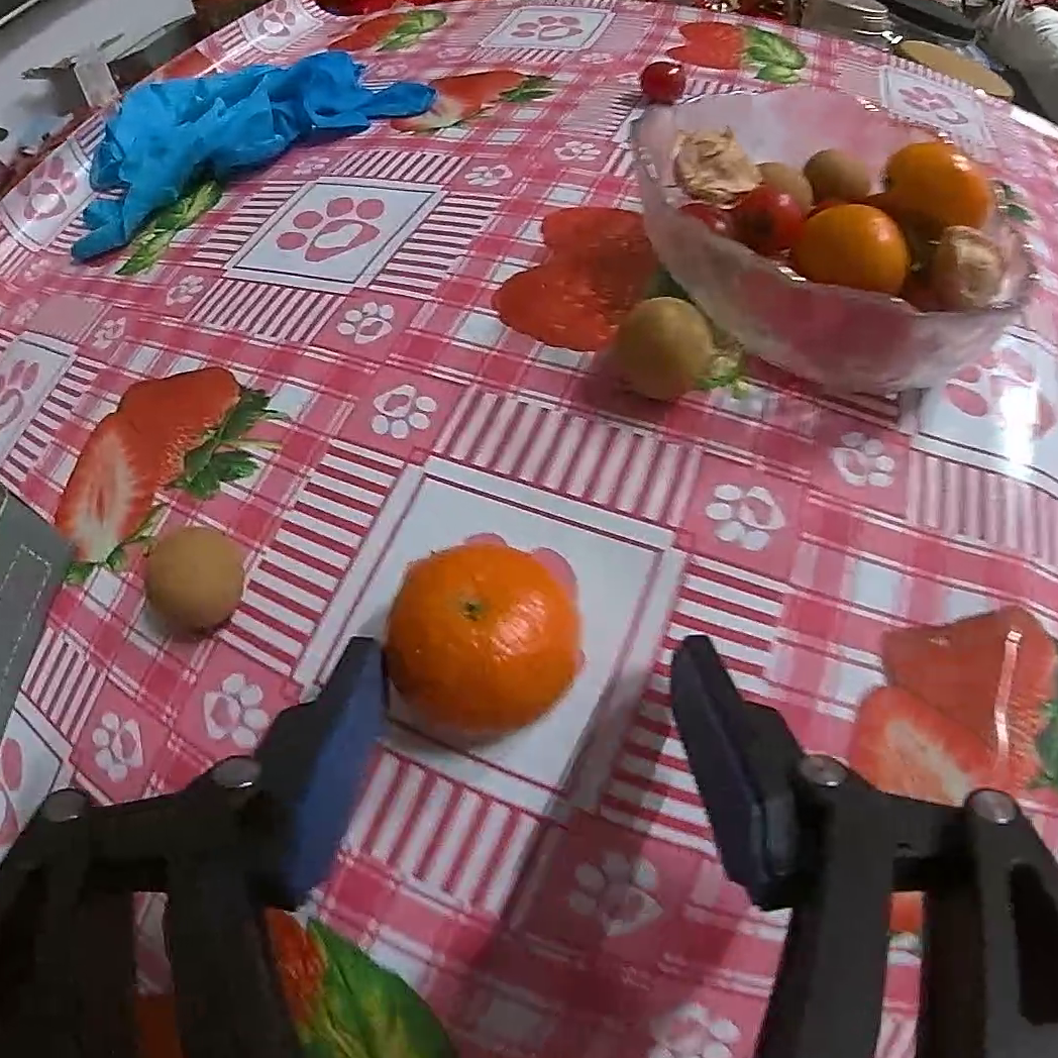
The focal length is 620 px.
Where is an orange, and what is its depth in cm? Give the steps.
Pixel: (483, 632)
Opposite edges: (392, 607), (575, 669)
Apparent size = √((575 - 392)² + (669 - 607)²) = 193 px
True size ≈ 3.7 cm
Distance from the camera = focal length · true size / apparent size = 620 · 3.7 / 193 = 11.9 cm
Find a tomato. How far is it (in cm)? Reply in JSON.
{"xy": [769, 217], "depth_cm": 15.3}
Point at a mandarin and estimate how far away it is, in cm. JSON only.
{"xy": [932, 181], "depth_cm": 14.0}
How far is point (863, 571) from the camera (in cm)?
13.6
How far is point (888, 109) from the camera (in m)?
0.255
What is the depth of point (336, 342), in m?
0.190
